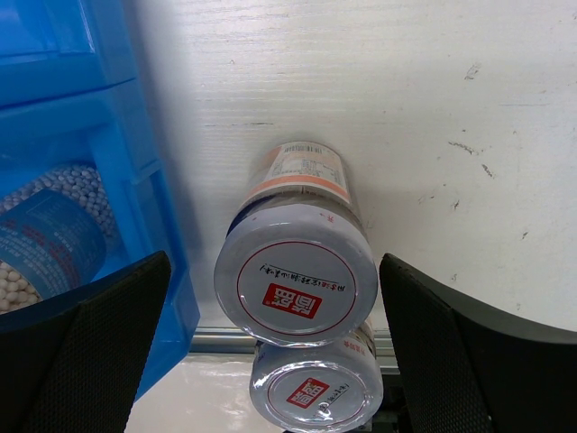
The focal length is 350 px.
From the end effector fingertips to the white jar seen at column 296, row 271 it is 25 millimeters.
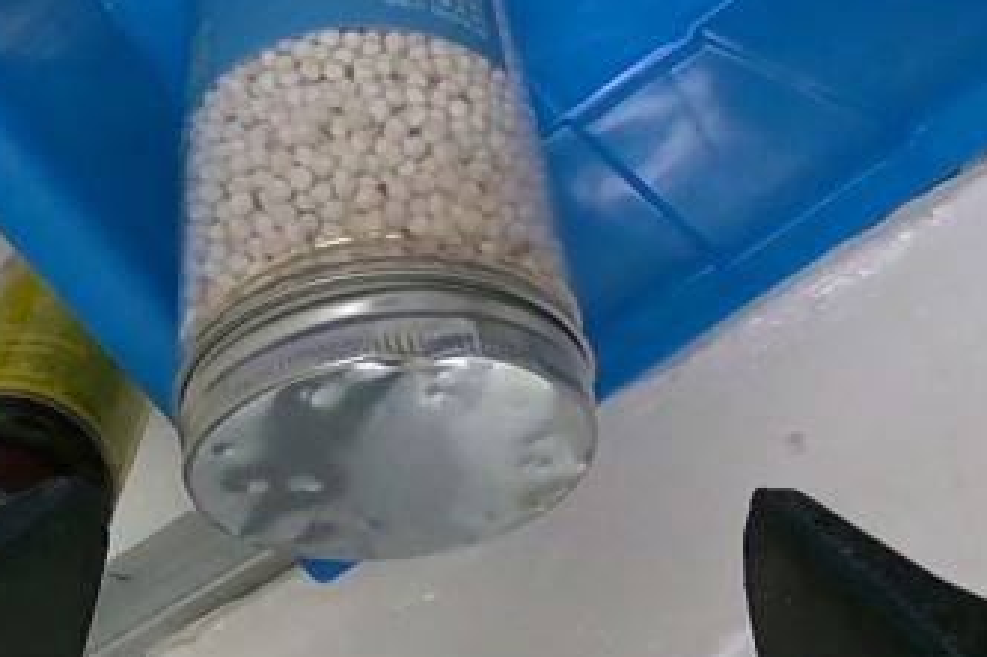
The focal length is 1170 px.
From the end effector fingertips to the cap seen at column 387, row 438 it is 12 millimeters.
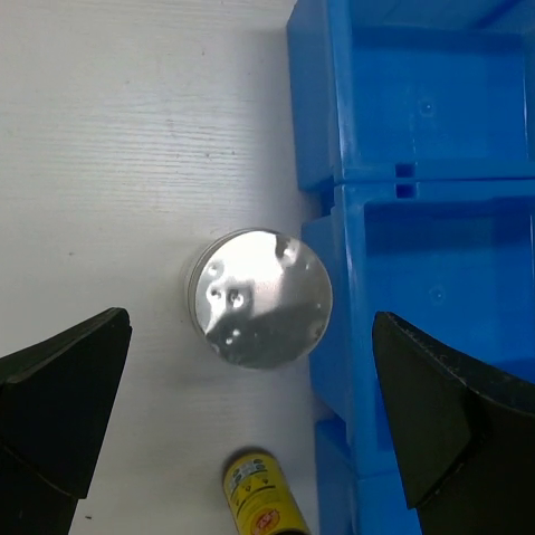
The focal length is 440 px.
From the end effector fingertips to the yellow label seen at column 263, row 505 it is 159 millimeters.
